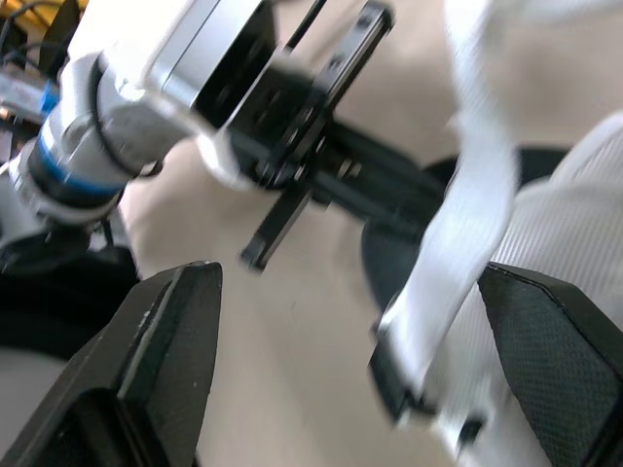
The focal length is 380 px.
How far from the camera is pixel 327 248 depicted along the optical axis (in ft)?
0.71

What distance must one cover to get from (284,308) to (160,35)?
15.5 centimetres

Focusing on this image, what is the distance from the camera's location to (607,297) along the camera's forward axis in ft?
0.32

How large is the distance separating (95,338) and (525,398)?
0.08m

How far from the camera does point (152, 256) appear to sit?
0.34 m

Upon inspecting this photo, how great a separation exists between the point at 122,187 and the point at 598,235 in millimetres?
249

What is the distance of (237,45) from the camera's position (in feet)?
0.39

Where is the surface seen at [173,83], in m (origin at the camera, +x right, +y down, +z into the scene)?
(-0.043, -0.047, 0.117)

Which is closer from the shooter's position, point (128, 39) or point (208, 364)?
point (208, 364)

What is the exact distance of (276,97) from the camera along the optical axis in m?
0.15

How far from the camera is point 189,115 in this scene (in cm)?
12.7

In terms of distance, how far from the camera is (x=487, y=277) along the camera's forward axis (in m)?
0.09

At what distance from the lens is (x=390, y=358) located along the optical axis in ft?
0.33

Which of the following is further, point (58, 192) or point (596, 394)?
point (58, 192)

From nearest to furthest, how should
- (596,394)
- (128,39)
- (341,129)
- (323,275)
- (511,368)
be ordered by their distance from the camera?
1. (596,394)
2. (511,368)
3. (128,39)
4. (341,129)
5. (323,275)

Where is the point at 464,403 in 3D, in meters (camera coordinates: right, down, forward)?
(0.041, 0.045, 0.101)

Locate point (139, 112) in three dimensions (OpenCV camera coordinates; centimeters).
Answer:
(-8.7, -6.2, 19.2)

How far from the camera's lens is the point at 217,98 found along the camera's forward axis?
13.0 centimetres

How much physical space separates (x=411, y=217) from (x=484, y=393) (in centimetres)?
6.9

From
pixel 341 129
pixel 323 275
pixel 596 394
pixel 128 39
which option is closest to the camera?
pixel 596 394

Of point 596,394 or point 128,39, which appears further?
point 128,39

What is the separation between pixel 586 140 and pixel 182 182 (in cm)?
29.0
